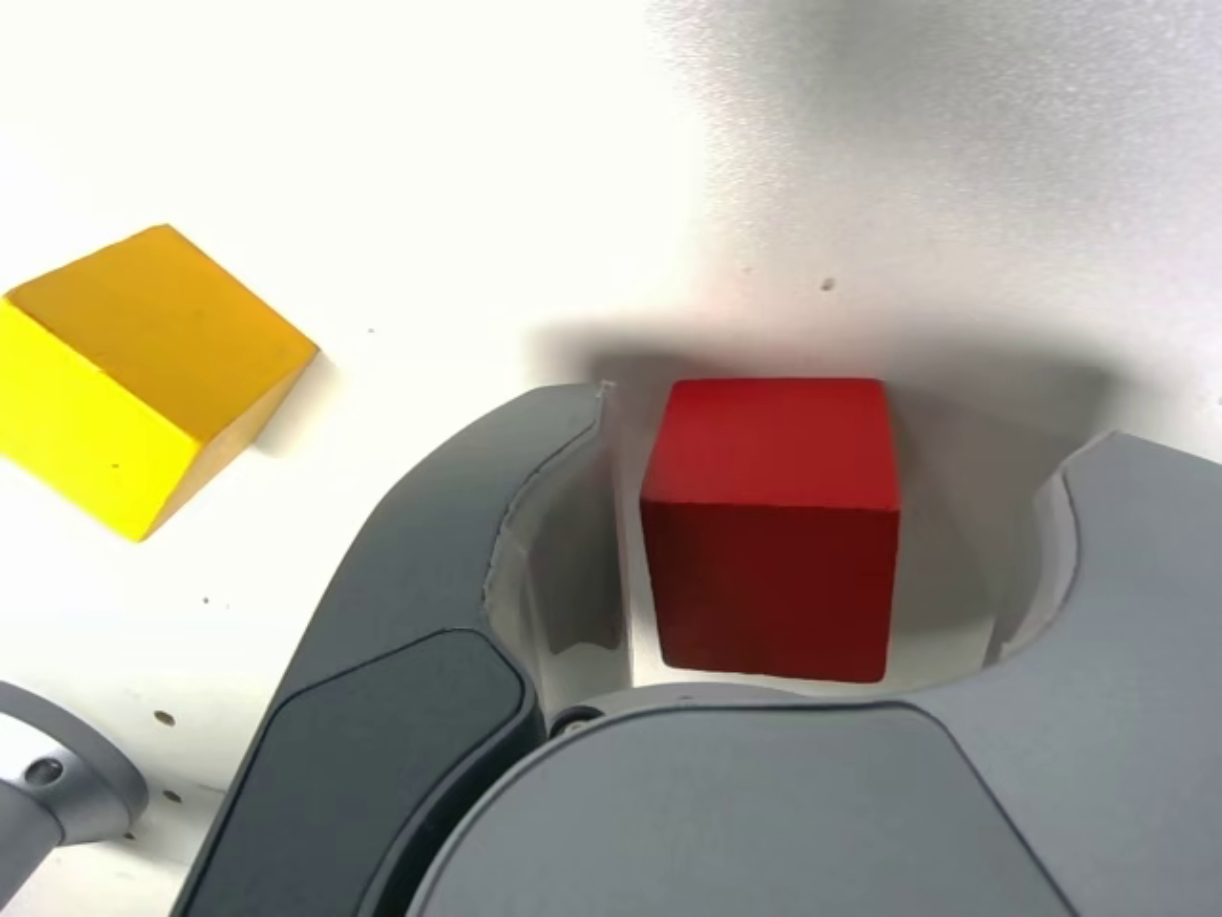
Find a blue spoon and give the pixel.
not in frame
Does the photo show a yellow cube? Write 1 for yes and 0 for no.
1
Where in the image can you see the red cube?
(774, 526)
